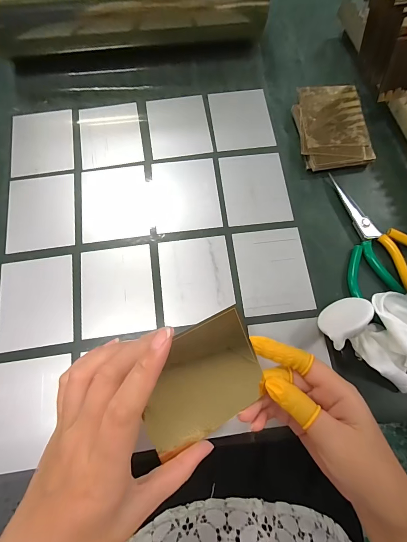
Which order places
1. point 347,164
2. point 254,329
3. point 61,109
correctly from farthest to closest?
point 61,109 > point 347,164 > point 254,329

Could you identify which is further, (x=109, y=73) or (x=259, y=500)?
(x=109, y=73)

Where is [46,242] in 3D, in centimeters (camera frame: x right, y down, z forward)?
(-18.5, -3.3, 33.6)

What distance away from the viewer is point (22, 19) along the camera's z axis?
37.2cm

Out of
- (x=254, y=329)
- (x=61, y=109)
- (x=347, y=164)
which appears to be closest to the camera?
(x=254, y=329)

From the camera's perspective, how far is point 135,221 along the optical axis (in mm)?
345

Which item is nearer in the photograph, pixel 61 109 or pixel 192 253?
pixel 192 253

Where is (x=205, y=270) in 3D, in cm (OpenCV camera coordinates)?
(0.3, 0.0, 32.8)

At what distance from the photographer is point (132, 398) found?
14.9 centimetres

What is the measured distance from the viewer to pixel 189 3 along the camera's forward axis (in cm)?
42.5

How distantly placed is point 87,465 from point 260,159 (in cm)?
35.9

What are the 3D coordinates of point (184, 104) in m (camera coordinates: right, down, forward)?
(-0.027, -0.232, 0.398)

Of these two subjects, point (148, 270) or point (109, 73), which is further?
point (109, 73)

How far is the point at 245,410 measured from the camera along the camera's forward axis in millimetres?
230

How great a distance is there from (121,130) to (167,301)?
243 millimetres

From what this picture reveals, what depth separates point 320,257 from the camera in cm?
33.3

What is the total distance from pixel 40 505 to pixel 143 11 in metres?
0.579

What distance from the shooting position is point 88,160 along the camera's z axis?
14.52 inches

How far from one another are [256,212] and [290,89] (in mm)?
203

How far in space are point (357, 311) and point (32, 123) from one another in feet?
1.522

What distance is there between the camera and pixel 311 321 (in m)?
0.309

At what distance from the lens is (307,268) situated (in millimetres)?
329

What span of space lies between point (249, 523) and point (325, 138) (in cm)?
46.4
